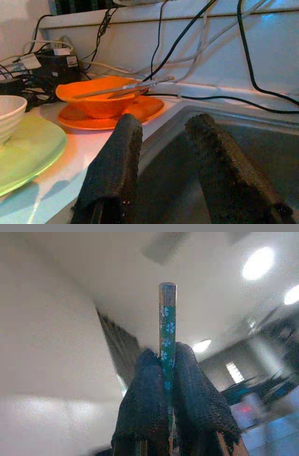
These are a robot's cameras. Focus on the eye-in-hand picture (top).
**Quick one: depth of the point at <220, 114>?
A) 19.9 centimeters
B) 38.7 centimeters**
B

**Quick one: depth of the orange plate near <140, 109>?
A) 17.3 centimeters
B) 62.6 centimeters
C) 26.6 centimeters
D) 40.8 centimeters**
D

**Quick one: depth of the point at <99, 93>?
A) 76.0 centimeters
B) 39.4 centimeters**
B

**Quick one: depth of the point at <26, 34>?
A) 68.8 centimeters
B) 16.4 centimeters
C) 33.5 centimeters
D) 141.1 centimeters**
A

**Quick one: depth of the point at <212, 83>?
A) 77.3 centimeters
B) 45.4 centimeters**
B

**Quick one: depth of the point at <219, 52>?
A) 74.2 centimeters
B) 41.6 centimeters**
B

